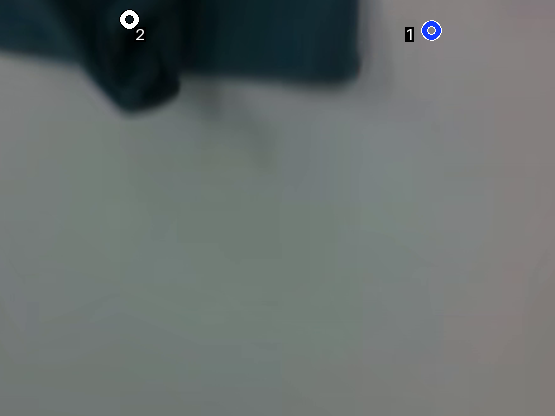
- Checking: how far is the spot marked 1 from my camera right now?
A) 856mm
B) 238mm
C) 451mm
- B
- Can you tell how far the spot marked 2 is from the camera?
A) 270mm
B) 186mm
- A
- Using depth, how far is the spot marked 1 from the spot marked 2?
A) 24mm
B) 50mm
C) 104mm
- C
